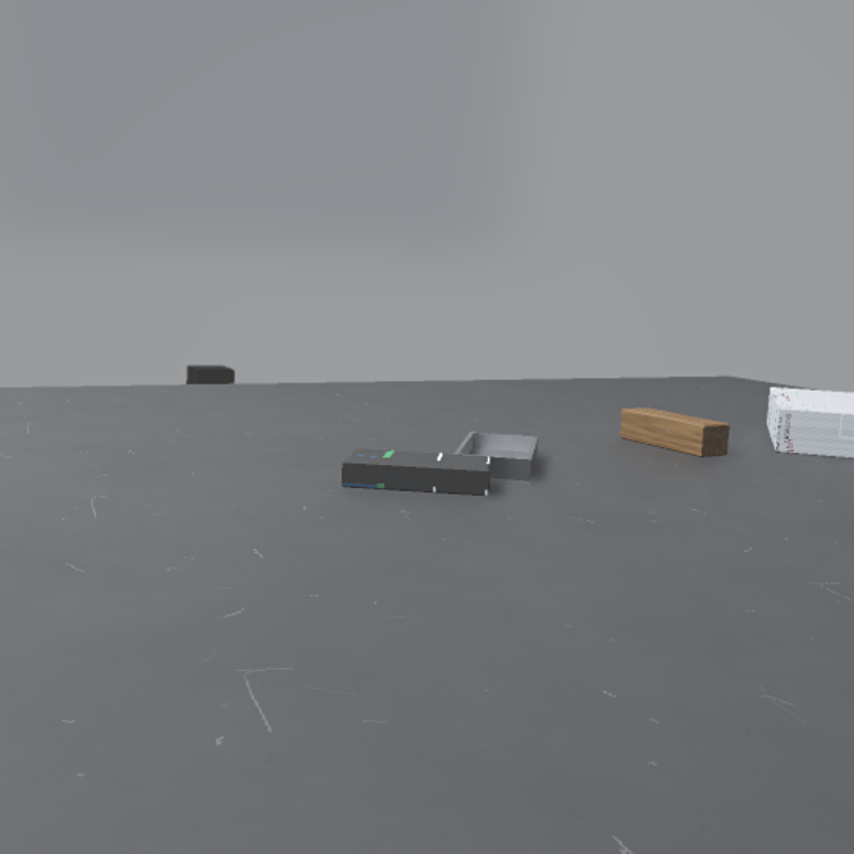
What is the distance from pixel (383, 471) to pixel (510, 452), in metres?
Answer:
0.11 meters
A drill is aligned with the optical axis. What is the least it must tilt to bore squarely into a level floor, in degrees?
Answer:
81°
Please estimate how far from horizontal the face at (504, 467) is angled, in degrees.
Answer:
90°
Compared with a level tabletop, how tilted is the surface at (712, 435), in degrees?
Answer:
90°
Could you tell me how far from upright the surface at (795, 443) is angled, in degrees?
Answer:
0°
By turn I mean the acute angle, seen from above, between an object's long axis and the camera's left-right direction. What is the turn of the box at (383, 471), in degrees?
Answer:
6°
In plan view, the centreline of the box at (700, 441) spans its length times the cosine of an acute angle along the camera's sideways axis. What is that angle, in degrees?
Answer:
59°
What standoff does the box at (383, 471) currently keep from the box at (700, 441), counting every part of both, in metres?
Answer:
0.15 meters
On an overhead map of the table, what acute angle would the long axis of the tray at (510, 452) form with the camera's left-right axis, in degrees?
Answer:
81°
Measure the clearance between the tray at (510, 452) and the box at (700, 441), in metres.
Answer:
0.08 meters
